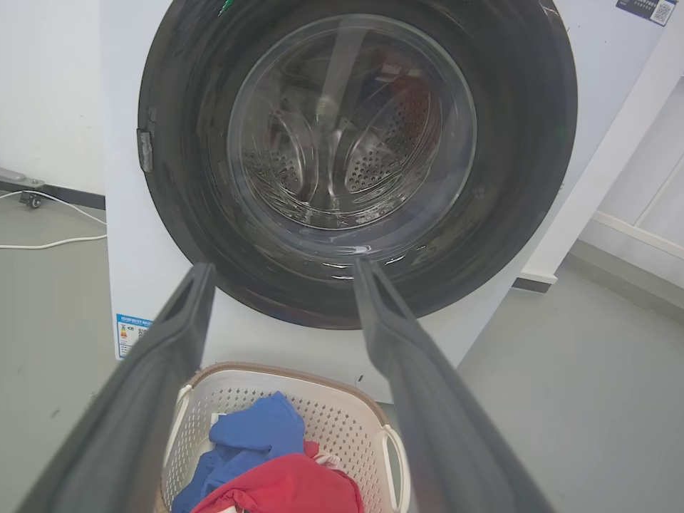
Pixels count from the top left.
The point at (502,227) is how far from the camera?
45.9 centimeters, roughly.
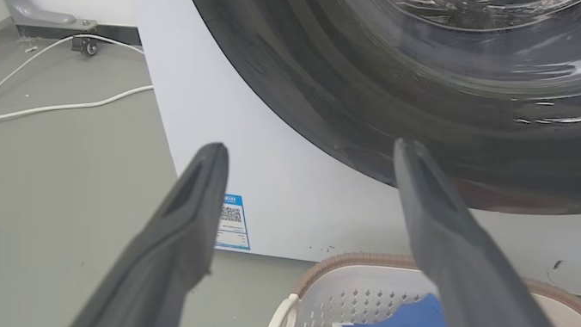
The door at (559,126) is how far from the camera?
31.0 centimeters, roughly.
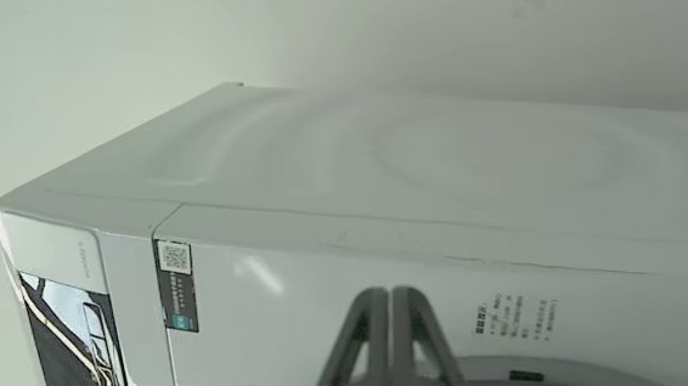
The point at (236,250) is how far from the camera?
36.4 centimeters, roughly.
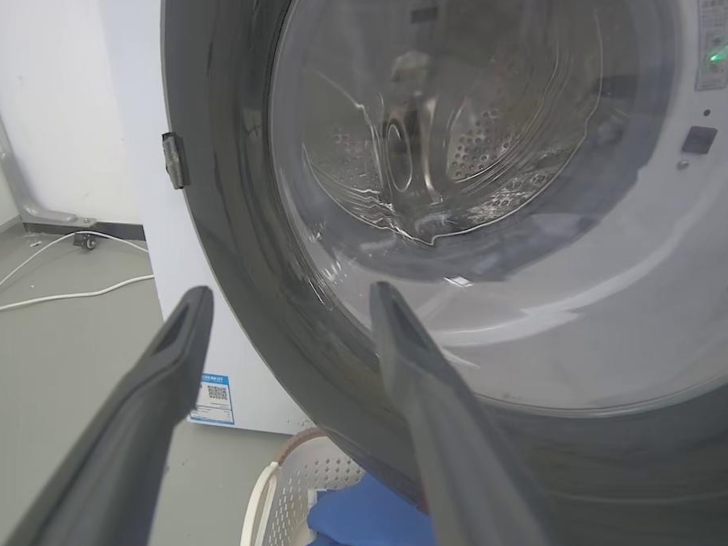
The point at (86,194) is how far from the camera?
98.0 centimeters, roughly.
